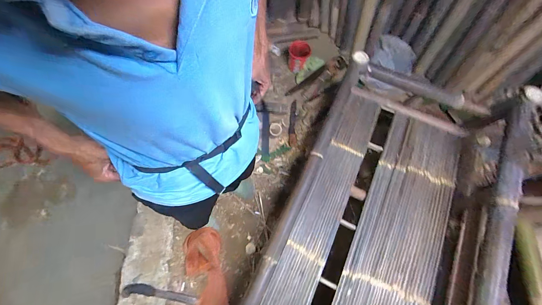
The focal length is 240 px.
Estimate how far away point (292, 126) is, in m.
1.54
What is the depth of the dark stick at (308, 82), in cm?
165.4
